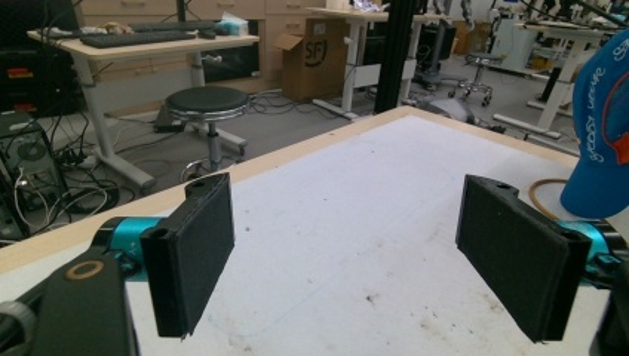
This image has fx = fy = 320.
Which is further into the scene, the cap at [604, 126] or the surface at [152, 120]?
surface at [152, 120]

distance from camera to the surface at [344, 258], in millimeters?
335

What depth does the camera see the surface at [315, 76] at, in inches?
105.2

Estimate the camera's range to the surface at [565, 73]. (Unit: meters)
2.340

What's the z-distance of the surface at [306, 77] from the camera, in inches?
103.4

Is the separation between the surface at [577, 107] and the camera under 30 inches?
yes

